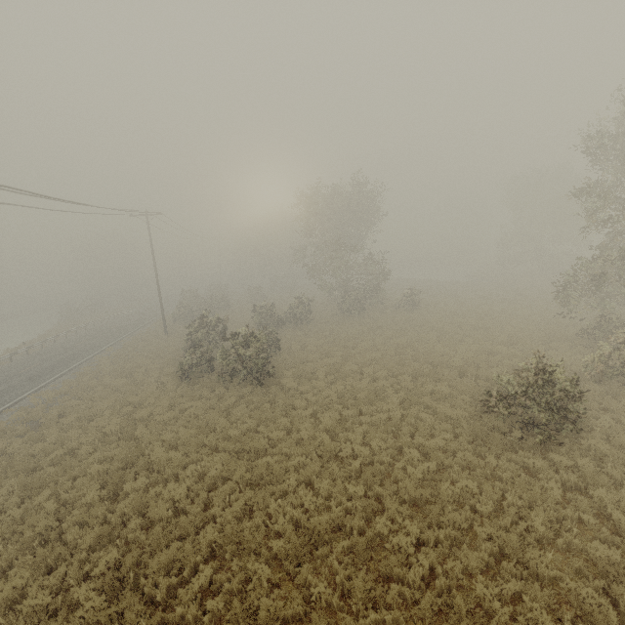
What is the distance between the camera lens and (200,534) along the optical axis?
8.08m

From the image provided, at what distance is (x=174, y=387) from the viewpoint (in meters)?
18.1

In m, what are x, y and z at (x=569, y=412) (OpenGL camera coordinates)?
(8.47, -3.30, -10.29)

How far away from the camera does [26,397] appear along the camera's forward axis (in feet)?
62.8

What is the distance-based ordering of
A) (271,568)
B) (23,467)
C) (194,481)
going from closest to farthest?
(271,568) → (194,481) → (23,467)

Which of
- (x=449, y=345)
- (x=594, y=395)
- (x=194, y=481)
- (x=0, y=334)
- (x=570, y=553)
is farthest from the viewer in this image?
(x=0, y=334)

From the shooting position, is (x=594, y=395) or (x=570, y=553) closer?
(x=570, y=553)

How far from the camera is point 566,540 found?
709cm

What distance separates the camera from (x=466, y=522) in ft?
25.0

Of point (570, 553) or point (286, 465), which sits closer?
point (570, 553)

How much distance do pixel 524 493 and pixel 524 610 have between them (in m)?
2.90

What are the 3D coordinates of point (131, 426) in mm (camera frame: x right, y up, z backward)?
(-7835, -4921, -13516)

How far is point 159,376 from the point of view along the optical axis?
19812 millimetres

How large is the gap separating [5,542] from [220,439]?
6278mm

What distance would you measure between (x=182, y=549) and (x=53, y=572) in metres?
3.02

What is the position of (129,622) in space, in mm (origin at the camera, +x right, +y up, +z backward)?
(-3662, -6201, -6250)

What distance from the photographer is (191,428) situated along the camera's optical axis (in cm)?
1356

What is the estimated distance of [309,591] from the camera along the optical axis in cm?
680

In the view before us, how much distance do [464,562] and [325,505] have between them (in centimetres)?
365

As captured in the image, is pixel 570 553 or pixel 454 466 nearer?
pixel 570 553

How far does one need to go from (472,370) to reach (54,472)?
18.2 meters
